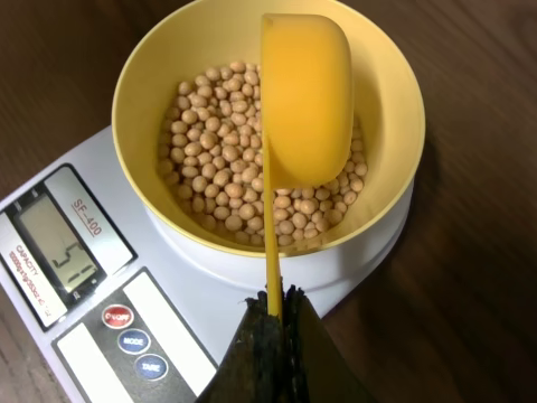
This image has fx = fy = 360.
Determine the physical width of the display at x=40, y=218. [cm] A rough figure will do.
Answer:
2 cm
Can you tell how far the scale at x=128, y=296 is from the camera? [cm] A rough figure will do.
Answer:
17 cm
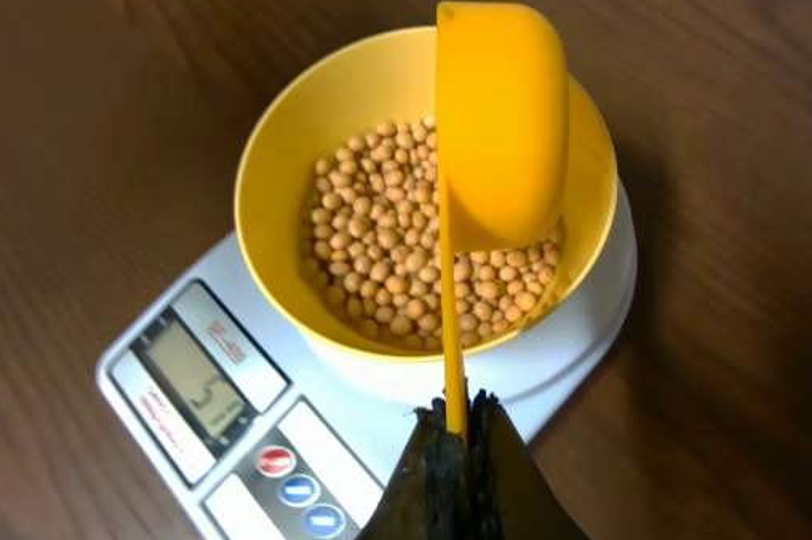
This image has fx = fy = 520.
Can you tell how far the display at x=192, y=374 is from the camera? [cm] A rough figure will do.
Answer:
21 cm
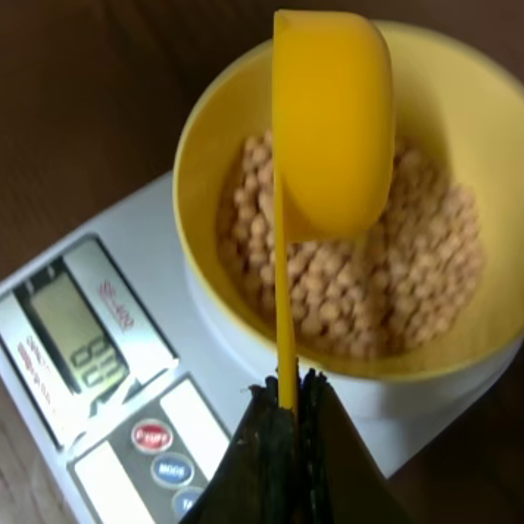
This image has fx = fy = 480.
Can you tell how far the yellow scoop at x=334, y=118 is from the camera? [cm] A rough figure will do.
Answer:
11 cm
